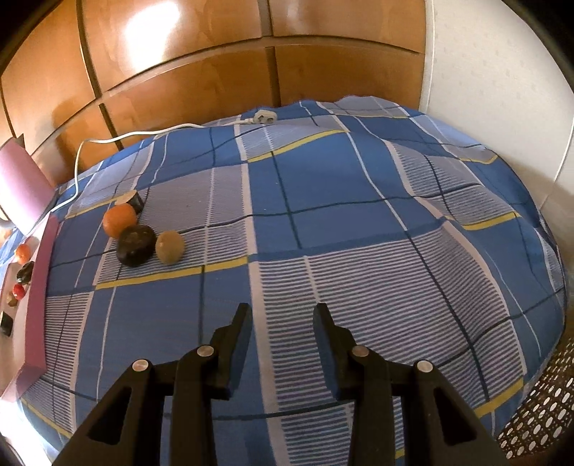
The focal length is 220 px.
**Question:** Along the viewing direction, how far away is the surface at [205, 308]? Reply in plain English.
**Answer:** Somewhere near 14.4 centimeters.

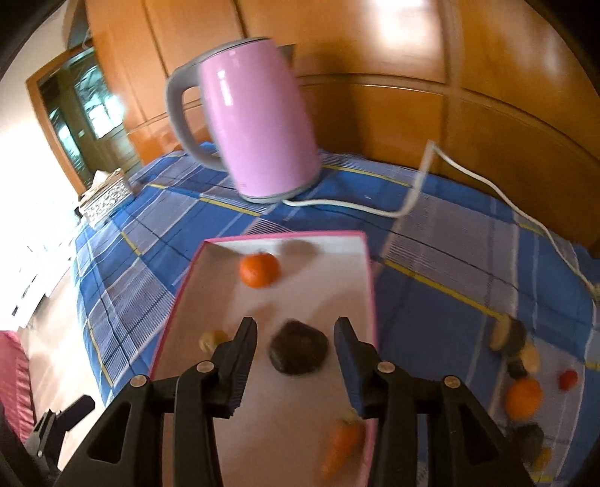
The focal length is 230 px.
**Question:** Along the viewing direction, how far away is the surface at [264, 165]? Reply in plain English.
**Answer:** Somewhere near 29.2 centimeters.

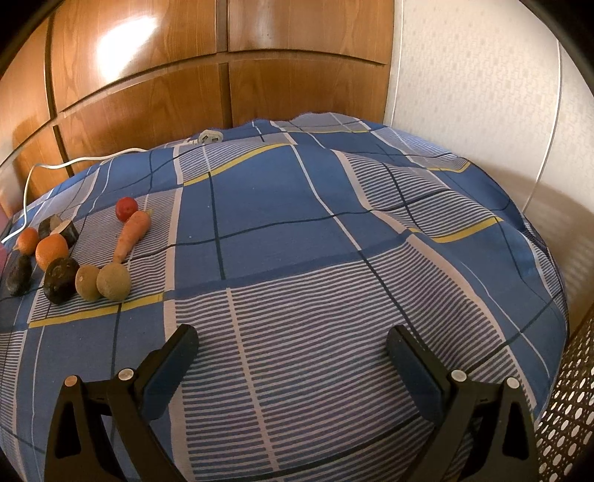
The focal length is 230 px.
**Question:** Along the viewing direction, how far away is the surface at [171, 109]? Reply in plain English.
**Answer:** Somewhere near 32.8 centimeters.

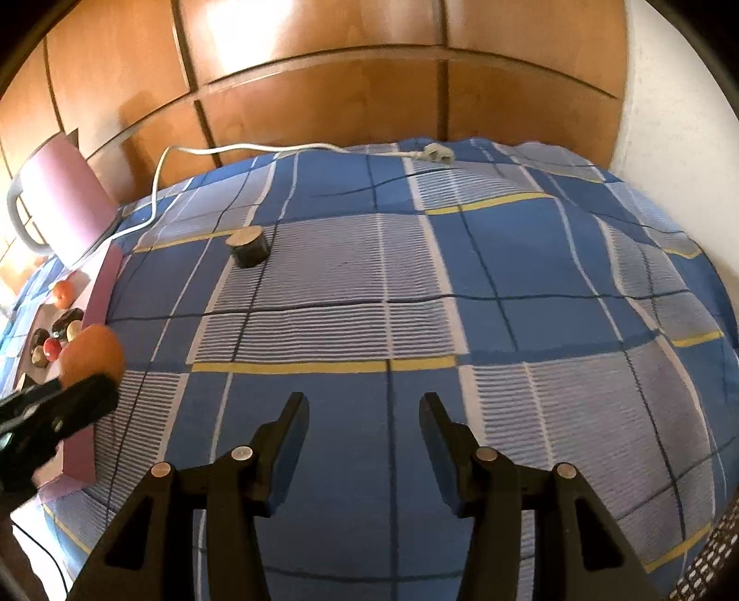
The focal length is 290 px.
**Question:** Along the viewing direction, how far away is the surface at [119, 314]? Reply in plain English.
**Answer:** Somewhere near 20.1 centimeters.

